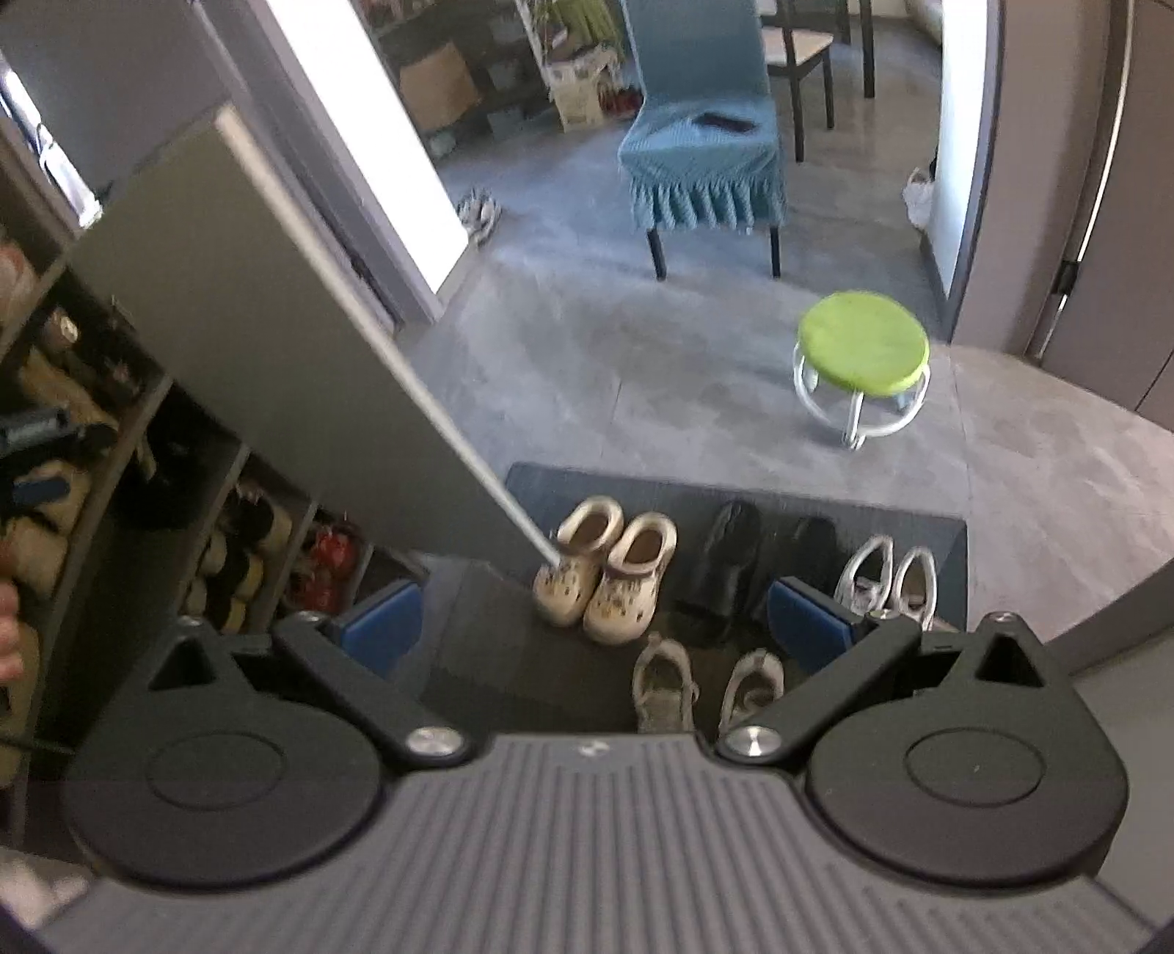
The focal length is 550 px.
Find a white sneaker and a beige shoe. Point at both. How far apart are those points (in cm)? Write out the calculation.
White sneaker: pixel (666, 690), depth ≈ 87.8 cm
Beige shoe: pixel (625, 617), depth ≈ 94.3 cm
Gap across the image ≈ 13.5 cm
Depth gap = 94.3 - 87.8 = 6.5 cm
Distance = √(gap across the image² + depth gap²) = √(13.5² + 6.5²) = 15.0 cm
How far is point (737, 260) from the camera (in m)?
1.45
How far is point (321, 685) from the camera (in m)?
0.07
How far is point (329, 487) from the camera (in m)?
0.77
